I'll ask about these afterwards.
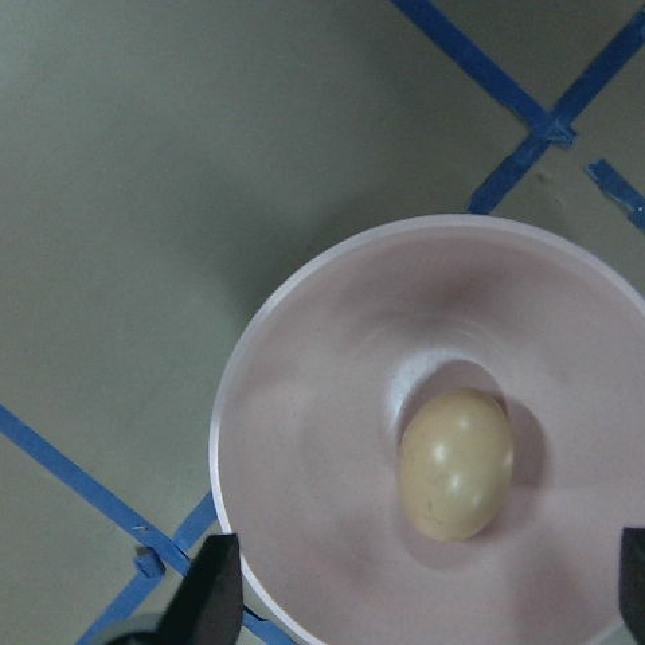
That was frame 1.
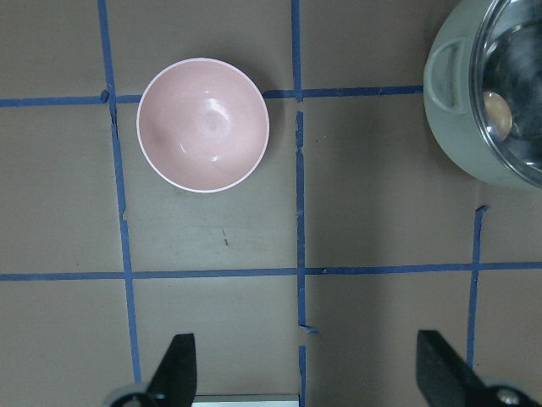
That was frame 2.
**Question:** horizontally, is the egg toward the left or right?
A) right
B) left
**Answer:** A

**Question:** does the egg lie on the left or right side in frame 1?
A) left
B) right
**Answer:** B

